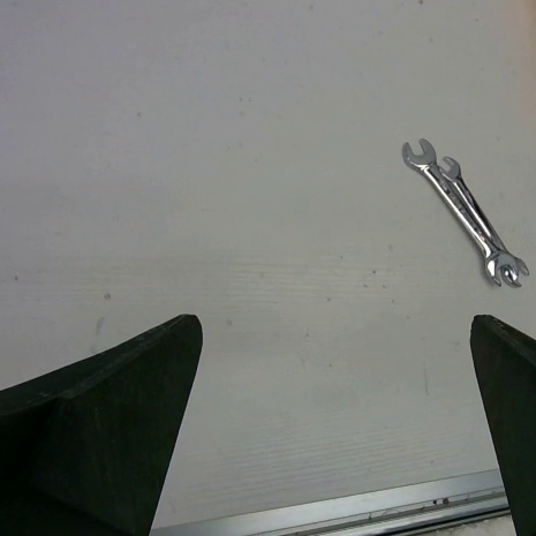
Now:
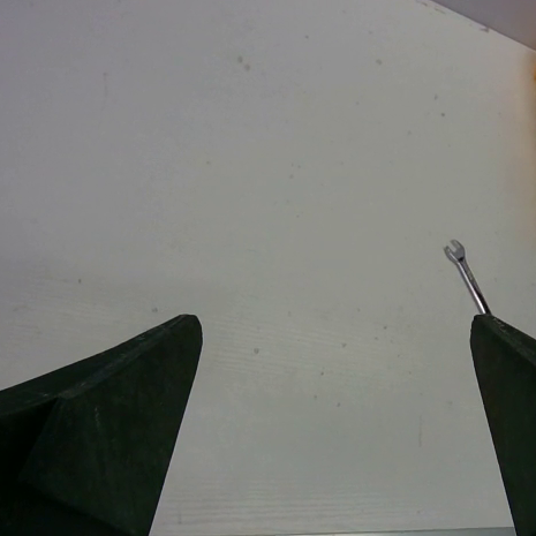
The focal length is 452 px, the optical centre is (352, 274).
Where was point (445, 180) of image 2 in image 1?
[430, 84]
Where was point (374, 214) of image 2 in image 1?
[346, 141]
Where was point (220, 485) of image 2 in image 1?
[210, 469]
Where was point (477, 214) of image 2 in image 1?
[473, 120]
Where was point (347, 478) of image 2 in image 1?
[349, 441]
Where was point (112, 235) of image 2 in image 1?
[41, 219]
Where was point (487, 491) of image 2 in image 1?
hidden
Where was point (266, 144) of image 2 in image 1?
[205, 78]
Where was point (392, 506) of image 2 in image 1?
[402, 462]
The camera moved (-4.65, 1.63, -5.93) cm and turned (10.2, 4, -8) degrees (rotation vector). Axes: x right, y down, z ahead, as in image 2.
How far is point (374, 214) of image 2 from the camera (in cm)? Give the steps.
Match in image 1: (346, 141)
Lens distortion: small
Corrected for the turn = (346, 141) rotated by (-10.2, -4, 8) degrees = (328, 223)
Parallax in x = 328 − 374 = -46 px
Pixels from centre = 328 − 352 = -24 px
Depth = (focal length × move right − pixels from centre × move ahead) / parallax = (452 × (-4.65) − (-24) × (-5.93)) / (-46) = (-2101.8 − 142.32) / (-46) = -2244.12 / (-46) = 48.8 cm
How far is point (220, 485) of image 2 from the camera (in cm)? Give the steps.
Match in image 1: (210, 469)
Lens distortion: small
Corrected for the turn = (210, 469) rotated by (-10.2, -4, 8) degrees = (123, 553)
Parallax in x = 123 − 220 = -97 px
Pixels from centre = 123 − 352 = -229 px
Depth = (focal length × move right − pixels from centre × move ahead) / parallax = (452 × (-4.65) − (-229) × (-5.93)) / (-97) = (-2101.8 − 1357.97) / (-97) = -3459.77 / (-97) = 35.7 cm
